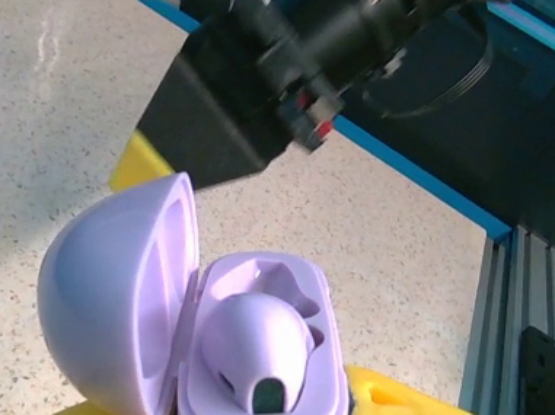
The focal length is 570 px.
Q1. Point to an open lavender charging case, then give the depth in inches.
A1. (210,342), 3in

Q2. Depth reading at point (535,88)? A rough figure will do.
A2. 26in

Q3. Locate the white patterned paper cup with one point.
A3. No white patterned paper cup in this image

